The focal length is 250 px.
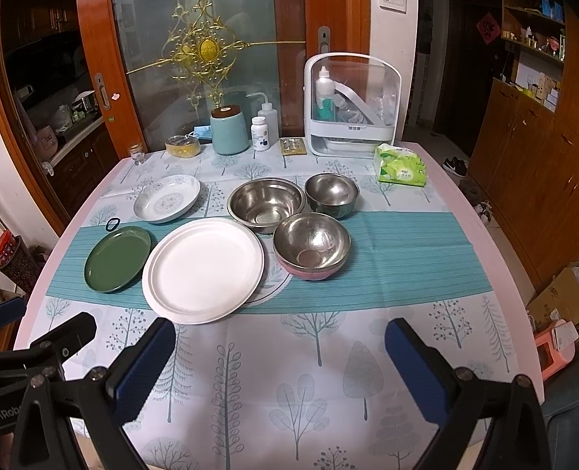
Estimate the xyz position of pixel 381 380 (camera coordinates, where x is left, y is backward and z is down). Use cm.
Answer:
(-13.0, -28.7, 19.8)

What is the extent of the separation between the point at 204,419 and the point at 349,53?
2.716ft

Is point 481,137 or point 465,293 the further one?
point 481,137

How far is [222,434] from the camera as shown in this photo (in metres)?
0.238

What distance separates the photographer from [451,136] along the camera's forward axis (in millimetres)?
2523

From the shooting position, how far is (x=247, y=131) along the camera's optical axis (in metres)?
0.743

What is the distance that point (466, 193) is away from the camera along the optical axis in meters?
1.730

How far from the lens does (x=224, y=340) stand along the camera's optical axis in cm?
33.5

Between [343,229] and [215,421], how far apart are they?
344 millimetres

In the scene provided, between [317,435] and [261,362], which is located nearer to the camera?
[317,435]

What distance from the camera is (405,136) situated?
2.529 meters

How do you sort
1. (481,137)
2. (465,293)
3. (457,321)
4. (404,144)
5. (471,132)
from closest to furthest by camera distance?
1. (457,321)
2. (465,293)
3. (404,144)
4. (481,137)
5. (471,132)

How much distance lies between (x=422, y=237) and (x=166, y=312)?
497 mm

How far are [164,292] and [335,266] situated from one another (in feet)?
0.953

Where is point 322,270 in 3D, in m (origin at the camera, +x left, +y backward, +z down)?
(-0.047, -0.350, 0.050)

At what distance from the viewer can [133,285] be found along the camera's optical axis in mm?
397

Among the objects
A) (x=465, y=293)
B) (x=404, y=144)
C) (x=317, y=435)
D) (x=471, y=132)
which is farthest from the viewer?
(x=471, y=132)

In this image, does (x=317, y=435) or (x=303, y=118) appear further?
(x=303, y=118)

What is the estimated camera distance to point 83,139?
1187 millimetres

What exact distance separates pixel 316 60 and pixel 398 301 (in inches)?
22.12

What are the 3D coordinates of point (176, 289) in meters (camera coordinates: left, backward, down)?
(0.194, -0.395, 0.094)

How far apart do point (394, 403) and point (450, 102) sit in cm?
333.7

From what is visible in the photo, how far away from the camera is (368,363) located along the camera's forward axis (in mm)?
307
